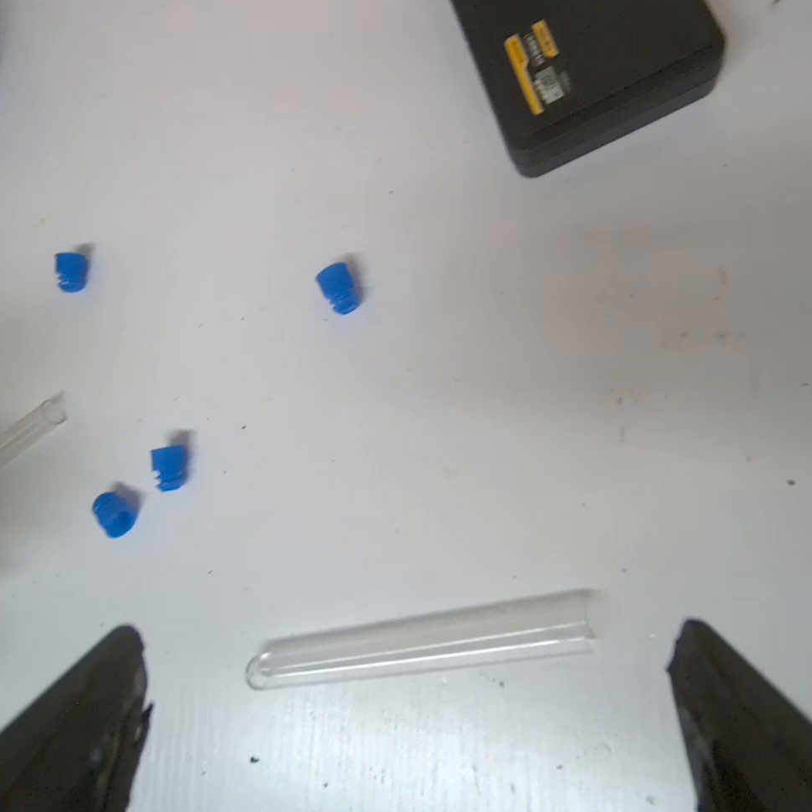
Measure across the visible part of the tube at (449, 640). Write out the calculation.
Physical size ≈ 15.4 cm
Edges: (246, 670), (588, 620)
Apparent size = sqrt((588 - 246)^2 + (670 - 620)^2) = 346 px
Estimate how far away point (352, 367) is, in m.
0.28
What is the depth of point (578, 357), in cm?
24.0
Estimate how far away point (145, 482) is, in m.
0.30
